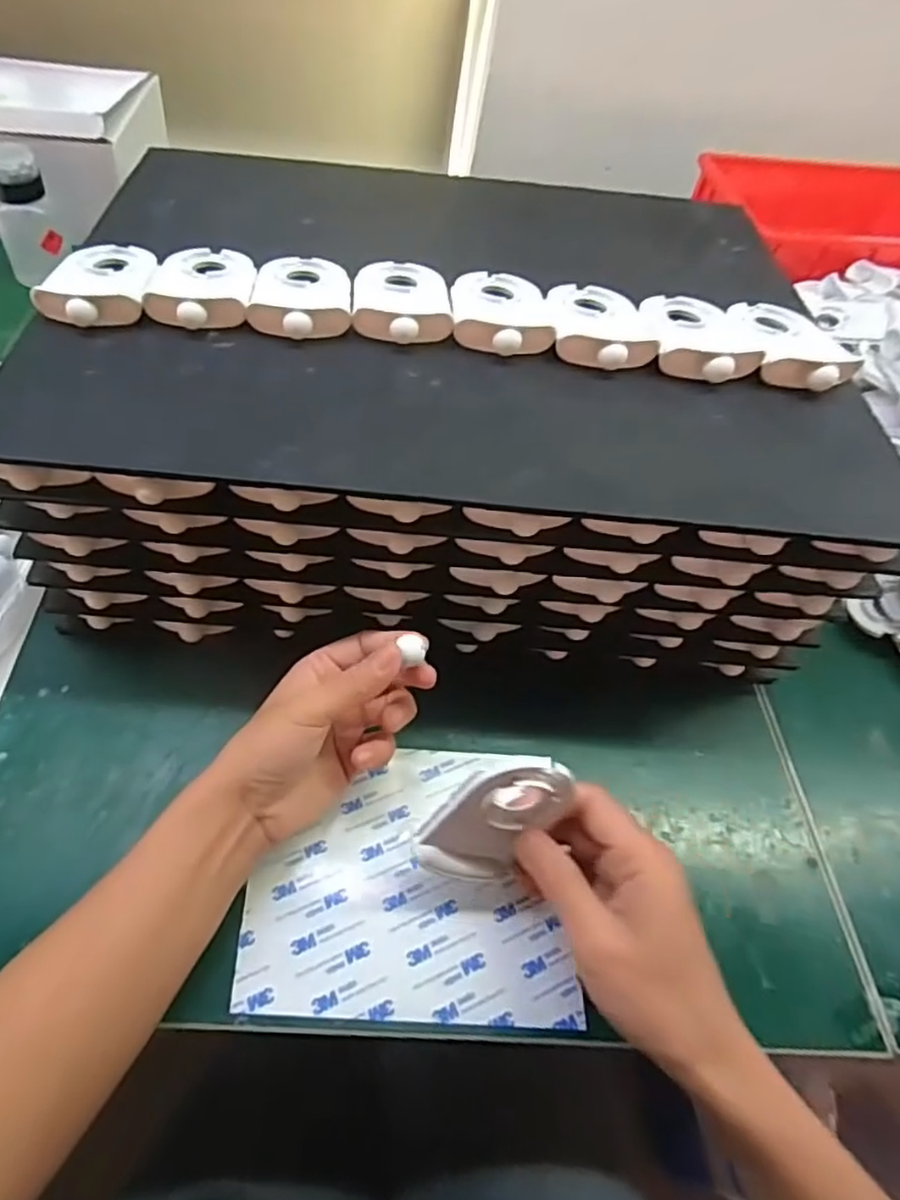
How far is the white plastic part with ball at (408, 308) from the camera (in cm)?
39.1
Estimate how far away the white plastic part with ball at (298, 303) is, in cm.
38.5
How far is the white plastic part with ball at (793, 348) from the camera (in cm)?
39.3
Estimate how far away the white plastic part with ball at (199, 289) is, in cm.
38.3
